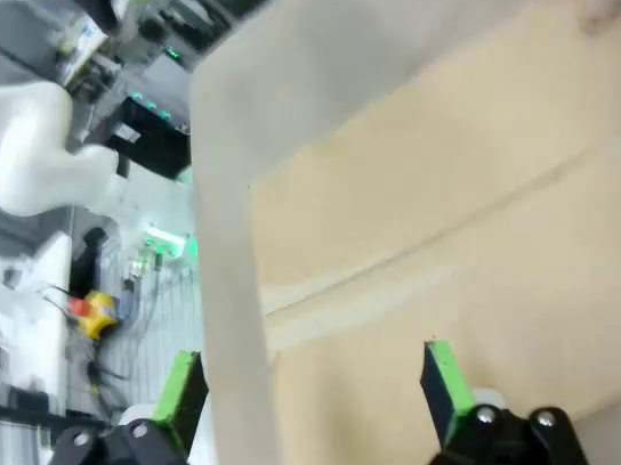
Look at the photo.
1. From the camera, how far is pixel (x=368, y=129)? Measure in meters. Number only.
0.297
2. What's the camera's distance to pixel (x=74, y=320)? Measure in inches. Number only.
31.2
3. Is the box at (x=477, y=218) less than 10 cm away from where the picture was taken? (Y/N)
N
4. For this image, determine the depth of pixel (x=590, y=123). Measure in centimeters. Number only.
19.9
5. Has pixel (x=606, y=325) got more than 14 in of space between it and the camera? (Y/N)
N
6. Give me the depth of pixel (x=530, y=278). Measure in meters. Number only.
0.195
